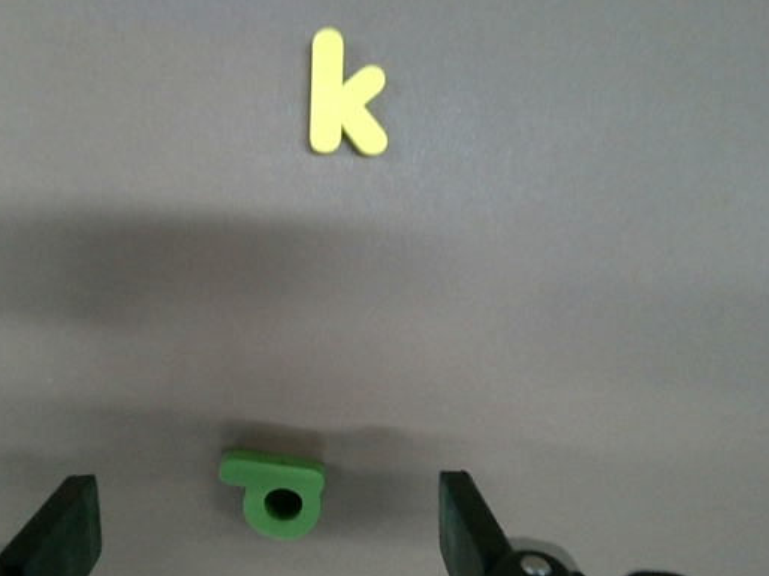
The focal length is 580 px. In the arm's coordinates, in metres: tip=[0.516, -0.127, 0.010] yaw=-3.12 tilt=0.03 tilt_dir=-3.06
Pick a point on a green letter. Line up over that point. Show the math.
Green letter: pixel (274, 492)
Spot straight below the gripper: (271, 468)
Error right in the image ≈ 0.001 m
Error up in the image ≈ -0.012 m
Image right, in the arm's axes = (cos(yaw), sin(yaw)) = (cos(-3.12), sin(-3.12)) = (-1.000, -0.022)
Image up, in the arm's axes = (-sin(yaw), cos(yaw)) = (0.022, -1.000)
Move = error right × image right + error up × image up = 0.001 × (-1.000, -0.022) + (-0.012) × (0.022, -1.000) = (-0.001, 0.012) m
New position = tip + move = (0.516, -0.127) + (-0.001, 0.012) = (0.515, -0.115) m
Length of the move = √((-0.001)² + 0.012²) = 0.012 m
Lined up to begin with (within 0.02 m)? 0.012 < 0.02, so yes
